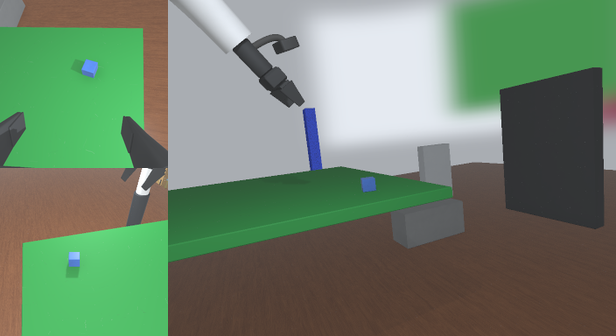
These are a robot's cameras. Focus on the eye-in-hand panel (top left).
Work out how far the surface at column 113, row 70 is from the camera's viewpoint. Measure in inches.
15.5 in

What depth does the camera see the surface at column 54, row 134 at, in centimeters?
34.6 cm

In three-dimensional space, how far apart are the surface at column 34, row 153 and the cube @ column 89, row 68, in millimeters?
272 mm

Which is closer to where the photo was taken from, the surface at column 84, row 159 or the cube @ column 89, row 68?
the surface at column 84, row 159

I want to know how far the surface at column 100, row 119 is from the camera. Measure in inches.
13.7 in

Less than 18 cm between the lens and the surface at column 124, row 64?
no

